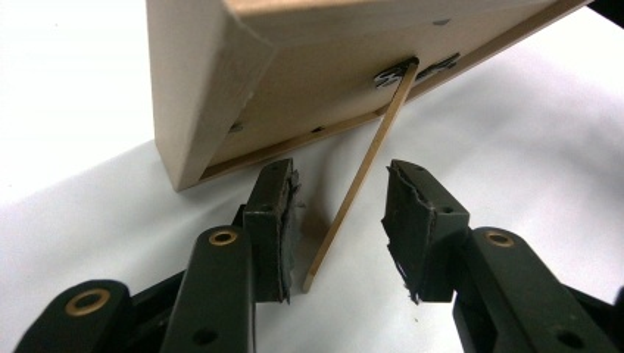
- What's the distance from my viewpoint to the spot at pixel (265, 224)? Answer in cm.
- 7.3 centimetres
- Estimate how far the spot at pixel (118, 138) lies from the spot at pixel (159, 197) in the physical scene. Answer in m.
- 0.036 metres
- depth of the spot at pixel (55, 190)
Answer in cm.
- 12.4 centimetres
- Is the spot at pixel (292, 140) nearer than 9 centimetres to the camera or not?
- no
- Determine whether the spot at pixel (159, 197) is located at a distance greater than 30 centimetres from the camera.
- no
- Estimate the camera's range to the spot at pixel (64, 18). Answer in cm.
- 17.3 centimetres
